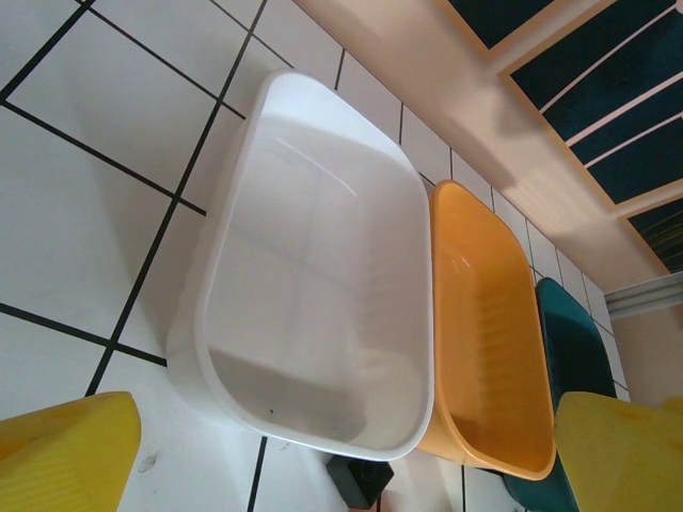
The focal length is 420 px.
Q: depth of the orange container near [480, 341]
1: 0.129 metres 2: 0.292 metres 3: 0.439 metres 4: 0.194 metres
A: 3
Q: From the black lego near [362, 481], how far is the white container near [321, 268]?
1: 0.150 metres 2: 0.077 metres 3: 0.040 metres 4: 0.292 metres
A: 1
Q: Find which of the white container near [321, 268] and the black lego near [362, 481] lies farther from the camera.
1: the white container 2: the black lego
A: 1
